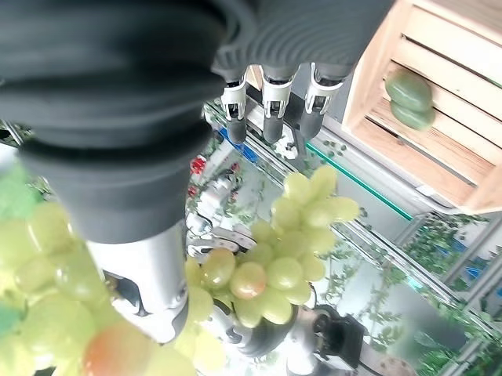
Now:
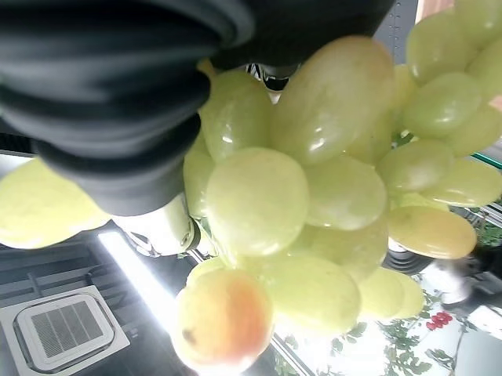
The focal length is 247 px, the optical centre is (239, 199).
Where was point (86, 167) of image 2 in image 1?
on the gripper
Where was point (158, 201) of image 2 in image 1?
moved
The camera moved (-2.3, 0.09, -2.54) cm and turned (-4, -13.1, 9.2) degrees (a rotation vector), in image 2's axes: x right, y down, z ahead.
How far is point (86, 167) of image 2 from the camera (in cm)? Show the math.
Same point in image 1: it moves with the camera, so can't triangulate
Depth by eye ≈ 6.2 cm
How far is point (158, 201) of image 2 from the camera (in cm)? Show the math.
Same point in image 1: it moved, so can't triangulate
Depth by eye ≈ 7.8 cm
